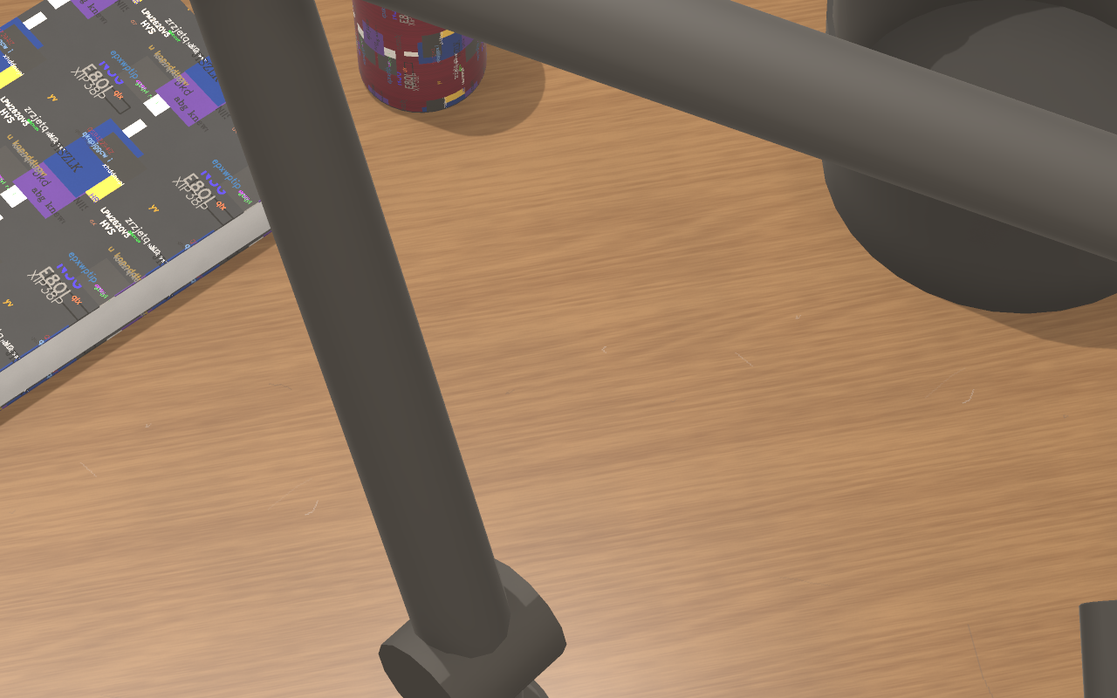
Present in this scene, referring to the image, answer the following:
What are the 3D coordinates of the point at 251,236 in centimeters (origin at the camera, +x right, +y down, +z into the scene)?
(-15.3, -5.6, 186.3)

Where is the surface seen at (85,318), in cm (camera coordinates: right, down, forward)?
(-22.9, -1.5, 181.2)

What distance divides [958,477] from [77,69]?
48.8 cm

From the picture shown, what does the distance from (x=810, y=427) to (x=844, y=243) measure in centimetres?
10.9

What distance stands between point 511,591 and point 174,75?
1.339 ft

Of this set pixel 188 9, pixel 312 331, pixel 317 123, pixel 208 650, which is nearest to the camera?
pixel 317 123

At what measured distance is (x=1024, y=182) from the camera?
50.75 inches

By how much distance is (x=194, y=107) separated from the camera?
1.872 m

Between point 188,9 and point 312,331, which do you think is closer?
point 312,331

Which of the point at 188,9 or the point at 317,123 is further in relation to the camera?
the point at 188,9

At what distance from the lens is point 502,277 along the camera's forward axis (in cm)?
185.4

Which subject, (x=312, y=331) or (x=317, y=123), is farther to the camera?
(x=312, y=331)

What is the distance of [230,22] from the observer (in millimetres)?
1317

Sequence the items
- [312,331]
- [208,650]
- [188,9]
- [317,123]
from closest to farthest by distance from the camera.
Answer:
1. [317,123]
2. [312,331]
3. [208,650]
4. [188,9]

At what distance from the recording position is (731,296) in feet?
6.058

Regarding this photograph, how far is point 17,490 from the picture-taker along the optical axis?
1792 mm

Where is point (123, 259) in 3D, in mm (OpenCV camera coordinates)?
(-212, -44, 1824)

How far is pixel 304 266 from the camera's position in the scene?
141.2 cm

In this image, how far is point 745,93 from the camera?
1.286 meters

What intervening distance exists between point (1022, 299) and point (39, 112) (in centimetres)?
49.7

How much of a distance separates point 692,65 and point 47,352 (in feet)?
2.005

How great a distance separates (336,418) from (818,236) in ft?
0.851

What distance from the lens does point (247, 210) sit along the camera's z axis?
1.843 meters
